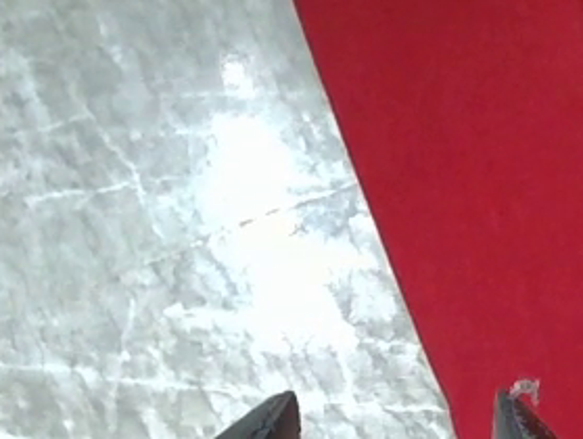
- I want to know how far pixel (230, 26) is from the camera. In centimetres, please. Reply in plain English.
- I'd say 34.2 cm.
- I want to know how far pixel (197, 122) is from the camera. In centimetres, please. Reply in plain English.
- I'd say 34.1 cm.
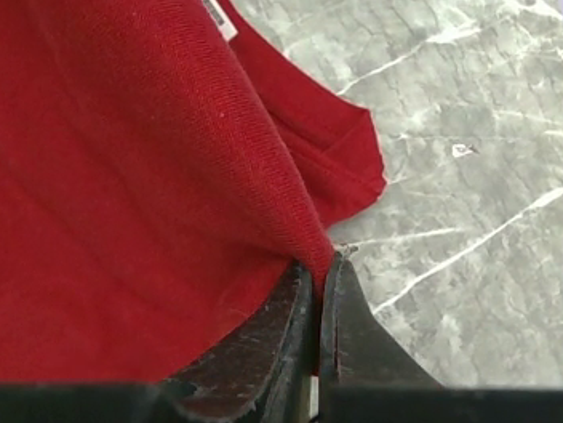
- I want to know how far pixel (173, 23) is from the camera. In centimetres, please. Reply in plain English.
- I'd say 14.5 cm.
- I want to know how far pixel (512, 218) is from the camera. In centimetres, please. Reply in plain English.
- I'd say 31.7 cm.
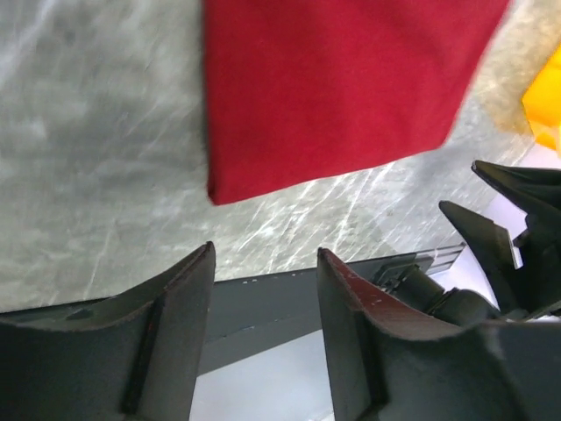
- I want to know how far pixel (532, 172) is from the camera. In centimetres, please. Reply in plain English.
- I'd say 29.9 cm.
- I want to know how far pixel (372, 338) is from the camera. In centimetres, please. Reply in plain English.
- I'd say 6.3 cm.
